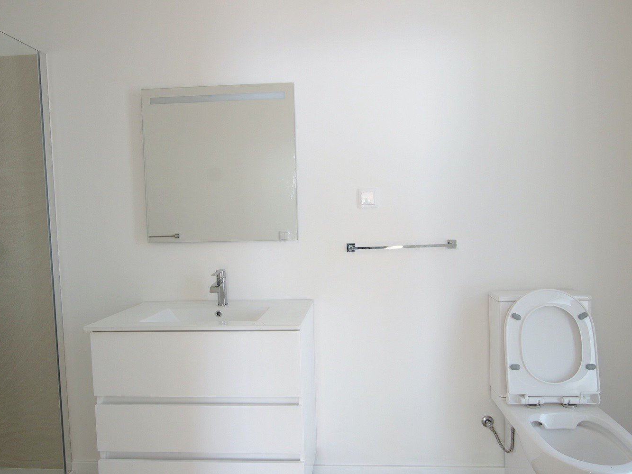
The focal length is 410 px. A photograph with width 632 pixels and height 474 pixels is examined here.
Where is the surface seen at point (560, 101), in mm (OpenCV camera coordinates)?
(1116, -619, 1835)

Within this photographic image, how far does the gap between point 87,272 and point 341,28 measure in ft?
5.64

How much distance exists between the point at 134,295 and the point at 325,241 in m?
0.99

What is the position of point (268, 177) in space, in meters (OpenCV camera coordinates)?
(-0.23, -0.28, 1.95)

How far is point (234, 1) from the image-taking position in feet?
6.33

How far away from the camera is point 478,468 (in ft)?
6.37

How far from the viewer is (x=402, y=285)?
195 cm

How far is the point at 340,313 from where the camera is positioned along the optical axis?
198 cm

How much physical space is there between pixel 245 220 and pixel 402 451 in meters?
1.36

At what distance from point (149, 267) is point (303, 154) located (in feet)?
3.10

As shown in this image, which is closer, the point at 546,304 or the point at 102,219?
the point at 546,304

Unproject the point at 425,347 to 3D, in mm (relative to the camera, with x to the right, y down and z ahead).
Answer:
(529, 532, 1959)

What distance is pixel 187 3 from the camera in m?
1.95

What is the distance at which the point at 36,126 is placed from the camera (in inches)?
78.4

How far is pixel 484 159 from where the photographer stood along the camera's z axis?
188cm

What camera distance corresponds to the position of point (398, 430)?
6.49ft

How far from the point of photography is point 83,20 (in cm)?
200

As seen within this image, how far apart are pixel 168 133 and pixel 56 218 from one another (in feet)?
2.37

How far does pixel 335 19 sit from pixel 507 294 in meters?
1.49

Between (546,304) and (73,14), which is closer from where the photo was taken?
(546,304)
